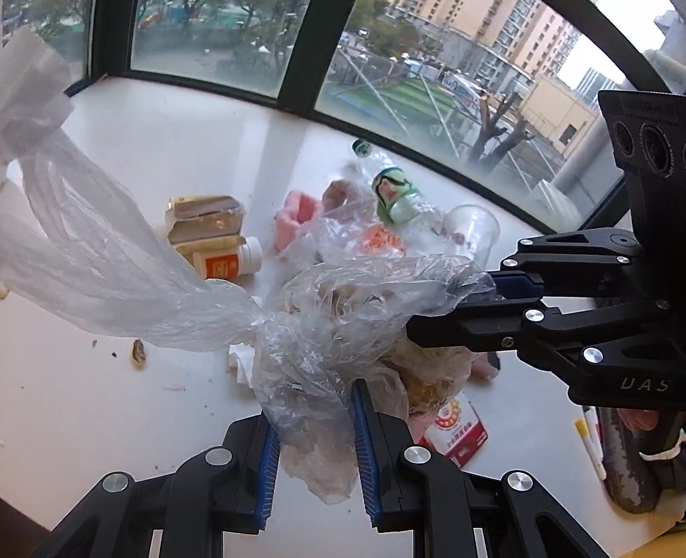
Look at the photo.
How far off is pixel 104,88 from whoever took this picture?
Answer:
55.4 centimeters.
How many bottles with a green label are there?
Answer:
There is one bottle with a green label.
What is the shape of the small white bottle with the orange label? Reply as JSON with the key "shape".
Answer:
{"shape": "cylindrical"}
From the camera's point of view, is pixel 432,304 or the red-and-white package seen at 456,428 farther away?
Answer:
The red-and-white package seen at 456,428.
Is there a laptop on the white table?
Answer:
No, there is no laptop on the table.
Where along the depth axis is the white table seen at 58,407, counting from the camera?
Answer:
20.8 centimeters.
